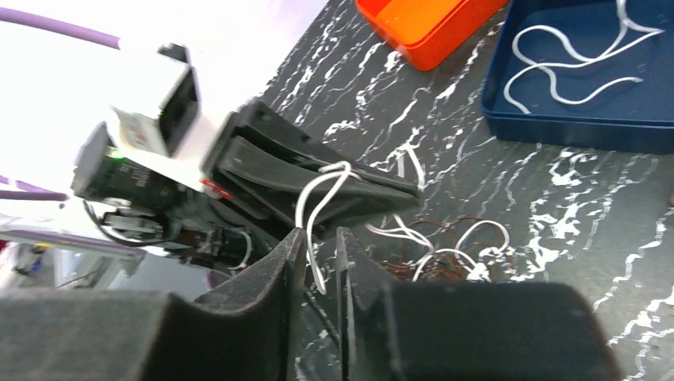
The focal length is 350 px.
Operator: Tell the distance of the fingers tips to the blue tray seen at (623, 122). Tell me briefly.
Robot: 0.313 m from the fingertips.
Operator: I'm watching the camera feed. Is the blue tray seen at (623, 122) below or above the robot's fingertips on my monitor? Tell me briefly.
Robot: The blue tray seen at (623, 122) appears above the robot's fingertips in the image.
